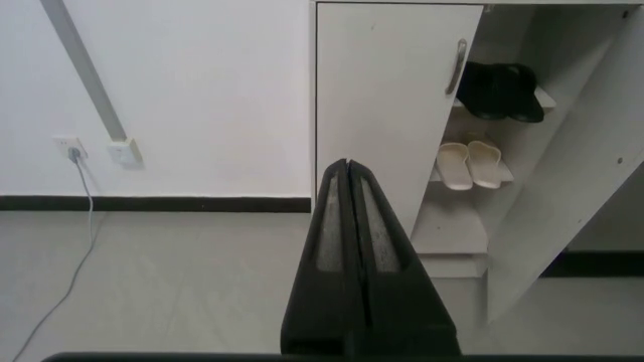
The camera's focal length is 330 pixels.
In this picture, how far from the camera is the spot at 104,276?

0.972 m

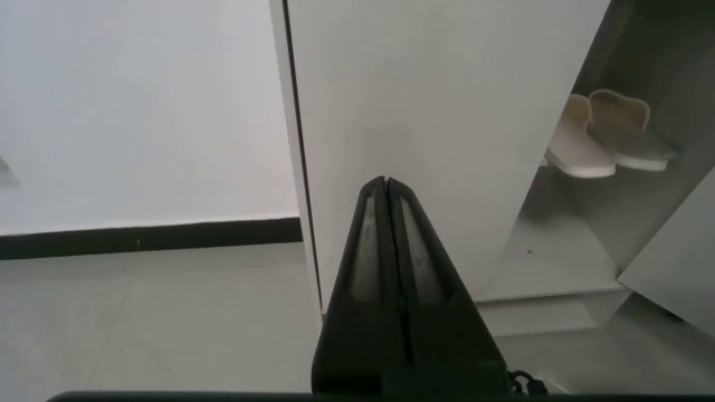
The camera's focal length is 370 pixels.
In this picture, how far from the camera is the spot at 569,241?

0.616 m

